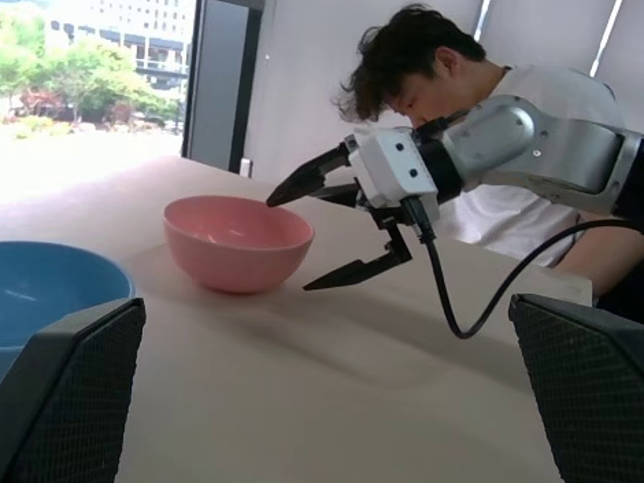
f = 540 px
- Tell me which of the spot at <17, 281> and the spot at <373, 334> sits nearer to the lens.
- The spot at <17, 281>.
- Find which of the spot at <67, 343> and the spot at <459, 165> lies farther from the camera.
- The spot at <459, 165>.
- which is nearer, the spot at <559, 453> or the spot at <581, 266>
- The spot at <559, 453>.
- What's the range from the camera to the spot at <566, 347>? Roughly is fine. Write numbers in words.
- Nine centimetres.
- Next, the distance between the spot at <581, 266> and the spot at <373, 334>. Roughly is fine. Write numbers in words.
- Fifty-seven centimetres.
